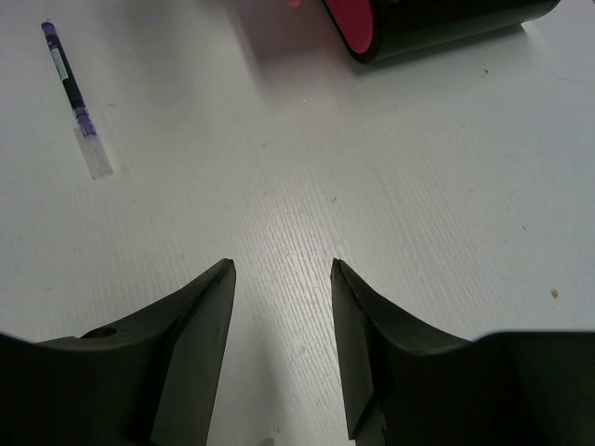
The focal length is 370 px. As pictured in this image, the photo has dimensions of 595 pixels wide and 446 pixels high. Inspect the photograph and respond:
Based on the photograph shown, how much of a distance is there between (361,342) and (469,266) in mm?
229

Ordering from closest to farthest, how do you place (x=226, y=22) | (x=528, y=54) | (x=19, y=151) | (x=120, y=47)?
(x=19, y=151)
(x=120, y=47)
(x=226, y=22)
(x=528, y=54)

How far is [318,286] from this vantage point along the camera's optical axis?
26.1cm

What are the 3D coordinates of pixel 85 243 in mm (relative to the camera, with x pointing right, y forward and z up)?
(-147, 249, -11)

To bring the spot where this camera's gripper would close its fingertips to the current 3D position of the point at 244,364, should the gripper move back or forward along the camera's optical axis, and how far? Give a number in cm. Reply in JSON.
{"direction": "forward", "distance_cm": 9.0}

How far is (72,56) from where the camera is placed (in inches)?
11.45

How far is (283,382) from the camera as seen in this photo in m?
0.239

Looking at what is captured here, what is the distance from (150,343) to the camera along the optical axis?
0.067m

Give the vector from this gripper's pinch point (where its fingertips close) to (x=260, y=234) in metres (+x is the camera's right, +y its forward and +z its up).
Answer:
(-0.021, 0.117, 0.012)

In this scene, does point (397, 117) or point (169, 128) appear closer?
point (169, 128)

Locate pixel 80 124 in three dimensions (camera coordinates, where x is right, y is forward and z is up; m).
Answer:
(-0.164, 0.272, 0.078)

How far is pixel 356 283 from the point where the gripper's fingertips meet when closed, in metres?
0.043

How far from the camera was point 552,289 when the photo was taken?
0.283 meters

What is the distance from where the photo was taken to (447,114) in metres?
0.319

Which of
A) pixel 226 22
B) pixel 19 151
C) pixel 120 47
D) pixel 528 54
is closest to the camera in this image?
pixel 19 151

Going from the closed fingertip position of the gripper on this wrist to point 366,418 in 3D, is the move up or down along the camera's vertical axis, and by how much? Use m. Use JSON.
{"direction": "down", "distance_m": 0.026}

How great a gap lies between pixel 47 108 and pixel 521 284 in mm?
390

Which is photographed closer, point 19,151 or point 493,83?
point 19,151

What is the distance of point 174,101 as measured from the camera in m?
0.290

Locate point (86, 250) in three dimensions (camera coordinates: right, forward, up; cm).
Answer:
(-14.5, 24.8, -1.5)

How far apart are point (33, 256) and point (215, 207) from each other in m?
0.125

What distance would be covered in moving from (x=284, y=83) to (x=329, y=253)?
0.150 meters

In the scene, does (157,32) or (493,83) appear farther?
(493,83)

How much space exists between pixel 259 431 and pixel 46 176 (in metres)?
0.231

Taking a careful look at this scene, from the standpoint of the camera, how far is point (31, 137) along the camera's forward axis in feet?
0.875

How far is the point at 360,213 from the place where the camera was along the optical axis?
0.281 metres

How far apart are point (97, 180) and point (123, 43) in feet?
0.410
